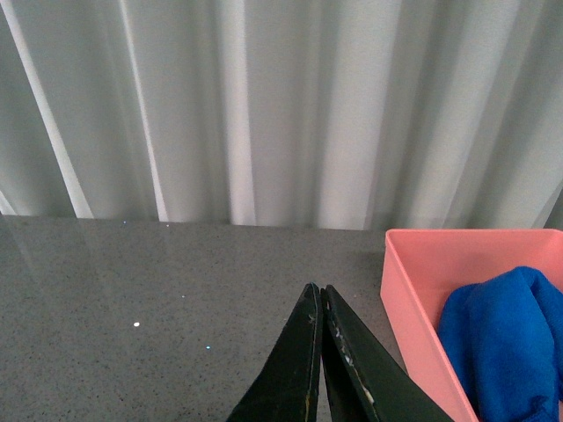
Query: What's the difference between how far point 153,178 is and how far the blue towel near 506,338 is from the camera?
Result: 268 mm
Query: i need the depth for the desktop near 149,307
Result: 481 mm
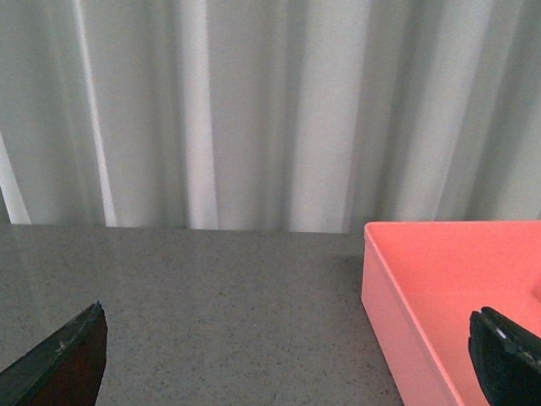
Query: i need the depth for point 9,28
Result: 573 mm
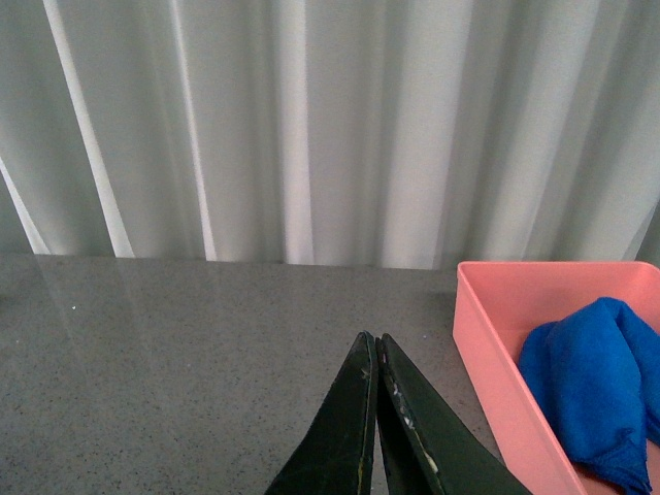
Query: i need the depth for the towel near 593,387
Result: 375 mm
